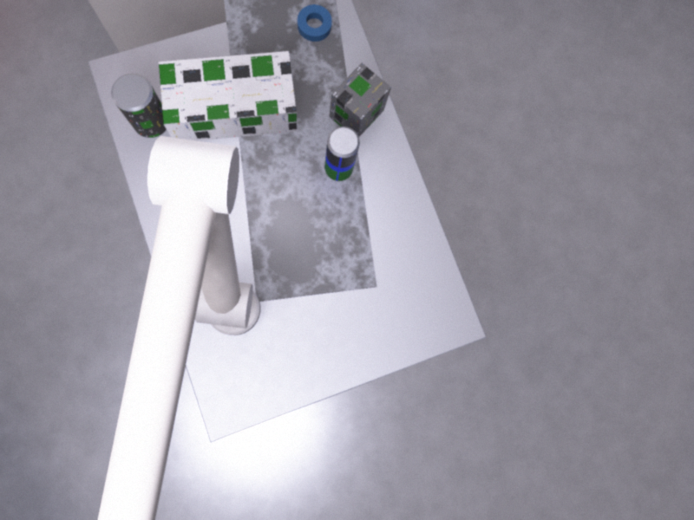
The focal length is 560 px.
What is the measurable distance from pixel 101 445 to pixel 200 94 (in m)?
1.026

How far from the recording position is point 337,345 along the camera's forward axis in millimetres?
985

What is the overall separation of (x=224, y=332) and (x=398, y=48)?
1.180 metres

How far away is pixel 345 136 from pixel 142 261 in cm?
90.4

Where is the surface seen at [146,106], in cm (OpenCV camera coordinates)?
(-32.6, -25.0, 91.0)

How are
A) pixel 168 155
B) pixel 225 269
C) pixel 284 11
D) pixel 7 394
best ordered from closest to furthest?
pixel 168 155 → pixel 225 269 → pixel 284 11 → pixel 7 394

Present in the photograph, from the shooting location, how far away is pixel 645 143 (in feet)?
5.756

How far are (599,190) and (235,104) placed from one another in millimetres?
1231

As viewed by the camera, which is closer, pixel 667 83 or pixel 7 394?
pixel 7 394

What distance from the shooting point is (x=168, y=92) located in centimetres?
94.8

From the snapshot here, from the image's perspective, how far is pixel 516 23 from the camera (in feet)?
5.877

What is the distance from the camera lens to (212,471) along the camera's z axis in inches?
58.96

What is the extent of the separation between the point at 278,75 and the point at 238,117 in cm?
10.2

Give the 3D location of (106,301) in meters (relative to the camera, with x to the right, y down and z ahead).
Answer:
(-0.666, 0.114, 1.551)

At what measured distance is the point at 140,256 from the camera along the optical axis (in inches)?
62.15

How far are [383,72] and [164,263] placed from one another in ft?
4.464

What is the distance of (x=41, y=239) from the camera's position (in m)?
1.566

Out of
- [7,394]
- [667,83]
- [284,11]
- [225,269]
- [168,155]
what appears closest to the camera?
[168,155]

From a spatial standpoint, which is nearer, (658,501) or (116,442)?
(116,442)

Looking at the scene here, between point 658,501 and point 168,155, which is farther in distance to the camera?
point 658,501

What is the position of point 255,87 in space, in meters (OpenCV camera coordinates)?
(-0.157, -0.297, 0.961)

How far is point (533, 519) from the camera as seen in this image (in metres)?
1.538

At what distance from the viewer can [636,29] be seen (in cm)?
182.1
